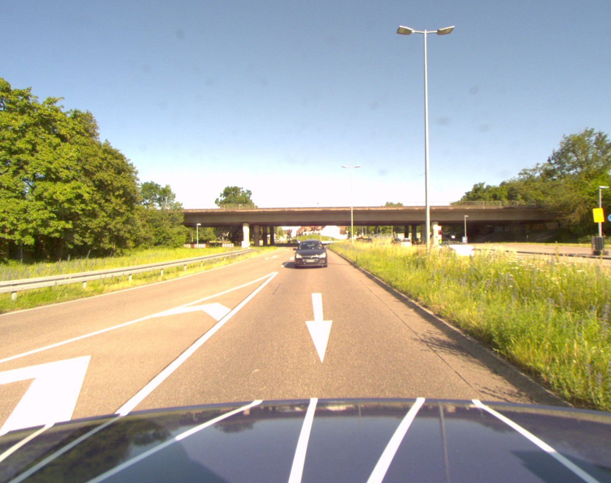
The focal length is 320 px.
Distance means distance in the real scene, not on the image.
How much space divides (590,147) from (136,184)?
55556 millimetres

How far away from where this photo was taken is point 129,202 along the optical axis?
79.1 ft

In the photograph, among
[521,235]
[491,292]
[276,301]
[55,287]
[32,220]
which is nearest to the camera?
[491,292]

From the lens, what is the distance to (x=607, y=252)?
23.2 meters

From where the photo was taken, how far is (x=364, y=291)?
966cm

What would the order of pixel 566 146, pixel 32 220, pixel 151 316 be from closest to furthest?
pixel 151 316 < pixel 32 220 < pixel 566 146

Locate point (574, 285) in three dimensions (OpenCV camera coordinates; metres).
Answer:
(4.75, 0.78, 5.44)

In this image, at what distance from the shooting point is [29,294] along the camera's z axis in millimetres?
11016

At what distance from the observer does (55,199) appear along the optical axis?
17329mm

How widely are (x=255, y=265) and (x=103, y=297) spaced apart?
10438mm

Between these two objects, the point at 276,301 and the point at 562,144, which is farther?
the point at 562,144

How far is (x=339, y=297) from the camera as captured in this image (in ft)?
29.1

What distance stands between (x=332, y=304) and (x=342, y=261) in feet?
44.9

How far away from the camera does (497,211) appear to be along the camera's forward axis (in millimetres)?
53409

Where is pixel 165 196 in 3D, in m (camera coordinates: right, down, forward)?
(-21.75, -6.90, 49.67)

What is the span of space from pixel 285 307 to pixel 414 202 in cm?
4925

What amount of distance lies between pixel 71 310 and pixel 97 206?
14.1 metres

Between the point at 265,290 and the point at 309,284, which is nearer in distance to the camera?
the point at 265,290

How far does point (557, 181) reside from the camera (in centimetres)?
4817

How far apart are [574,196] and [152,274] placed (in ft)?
175

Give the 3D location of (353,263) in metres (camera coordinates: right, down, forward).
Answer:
(2.70, 1.23, 17.43)

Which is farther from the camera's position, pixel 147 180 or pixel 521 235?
pixel 521 235

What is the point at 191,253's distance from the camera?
3169 centimetres
